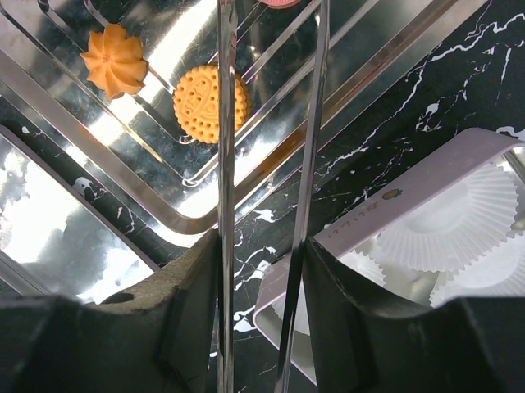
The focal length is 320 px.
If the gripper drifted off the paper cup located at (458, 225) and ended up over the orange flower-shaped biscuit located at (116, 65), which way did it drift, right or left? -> Left
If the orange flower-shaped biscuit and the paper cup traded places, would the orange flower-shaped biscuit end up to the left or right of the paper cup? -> Right
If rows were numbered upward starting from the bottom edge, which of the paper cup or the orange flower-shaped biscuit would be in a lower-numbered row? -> The paper cup
